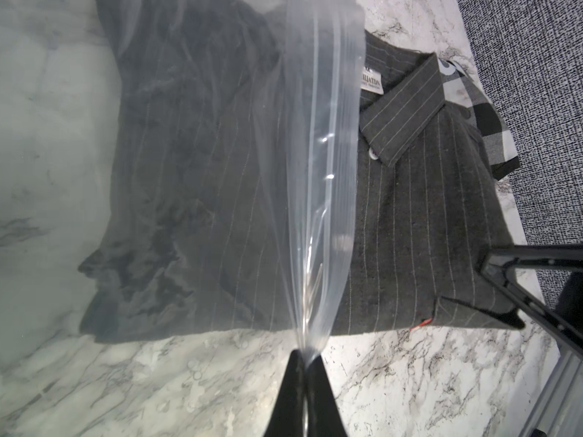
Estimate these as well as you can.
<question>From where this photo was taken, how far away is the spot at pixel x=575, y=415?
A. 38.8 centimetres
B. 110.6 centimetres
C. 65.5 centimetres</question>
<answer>A.</answer>
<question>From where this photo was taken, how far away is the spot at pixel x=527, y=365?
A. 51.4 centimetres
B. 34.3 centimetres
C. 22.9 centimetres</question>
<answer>B.</answer>
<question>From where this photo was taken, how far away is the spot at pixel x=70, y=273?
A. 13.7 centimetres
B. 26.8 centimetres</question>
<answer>A.</answer>
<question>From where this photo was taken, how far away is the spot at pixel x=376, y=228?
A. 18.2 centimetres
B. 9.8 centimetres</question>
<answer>A.</answer>
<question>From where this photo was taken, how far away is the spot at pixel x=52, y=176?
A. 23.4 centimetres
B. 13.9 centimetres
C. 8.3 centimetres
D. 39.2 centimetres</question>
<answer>B.</answer>
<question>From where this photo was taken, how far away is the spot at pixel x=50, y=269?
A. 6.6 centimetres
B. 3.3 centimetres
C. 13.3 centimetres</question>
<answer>C.</answer>
